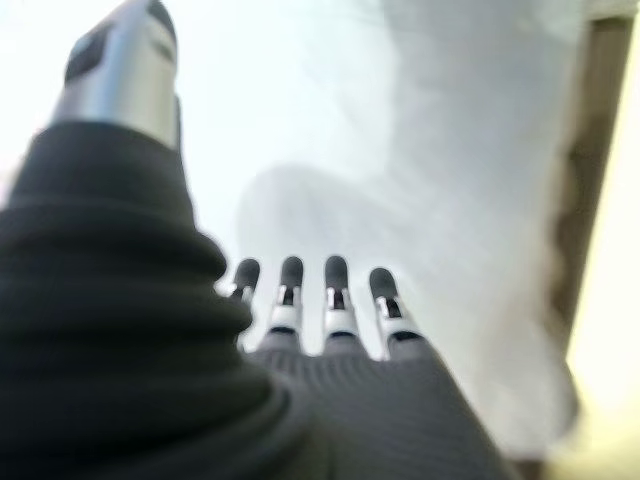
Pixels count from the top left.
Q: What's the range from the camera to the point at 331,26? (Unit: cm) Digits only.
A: 31.9
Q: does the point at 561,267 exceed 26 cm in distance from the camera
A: Yes
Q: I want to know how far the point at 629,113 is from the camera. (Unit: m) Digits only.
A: 0.355
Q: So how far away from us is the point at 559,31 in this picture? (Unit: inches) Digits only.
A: 11.3
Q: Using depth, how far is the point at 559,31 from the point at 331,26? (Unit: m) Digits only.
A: 0.204
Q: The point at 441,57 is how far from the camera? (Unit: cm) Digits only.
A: 29.4
